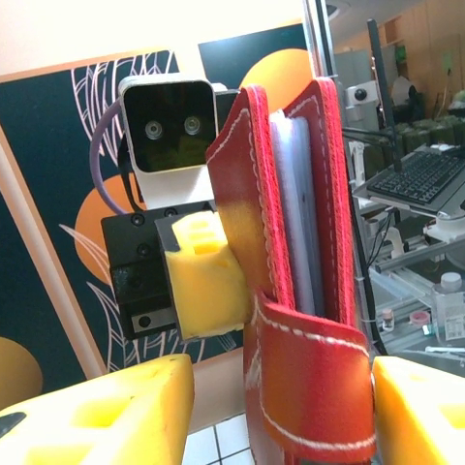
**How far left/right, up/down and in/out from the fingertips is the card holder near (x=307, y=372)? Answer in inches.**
0.2 right; 0.4 up; 0.4 back

